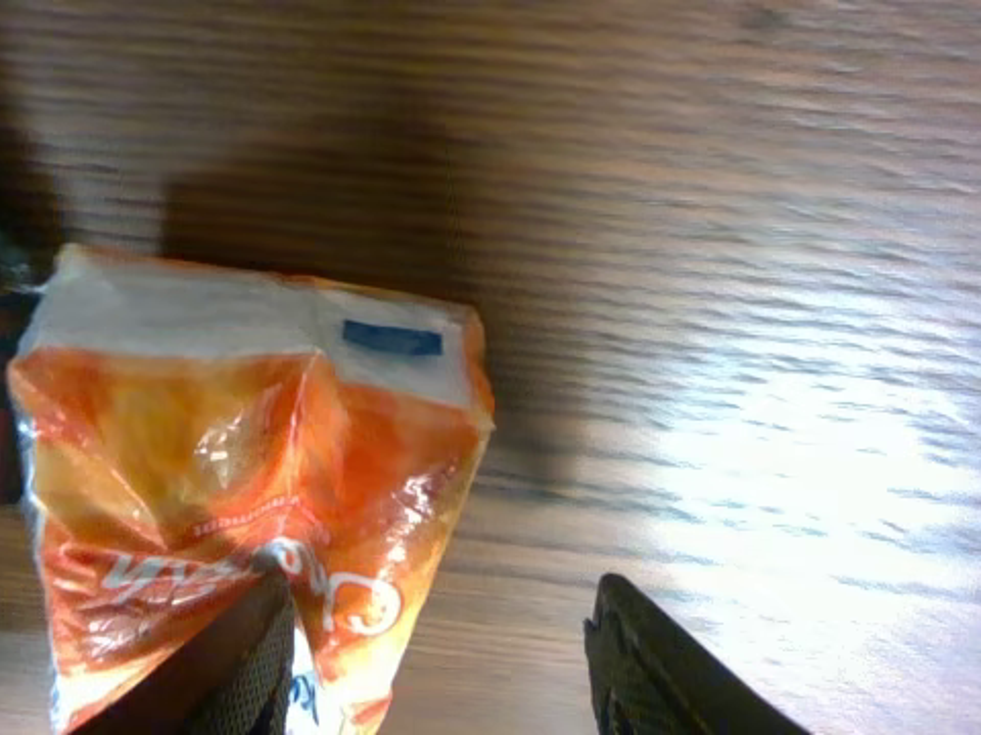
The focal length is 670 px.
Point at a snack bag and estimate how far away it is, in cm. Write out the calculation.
Location: (256, 407)
Opposite edges: (27, 490), (466, 490)
Size in the image = 466 - 27 = 439 px
Real size ~ 4.8 cm
Depth = focal length * real size / size in the image = 670 * 4.8 / 439 = 7.3 cm
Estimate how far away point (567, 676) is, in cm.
13.0
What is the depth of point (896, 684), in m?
0.12
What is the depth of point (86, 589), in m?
0.08
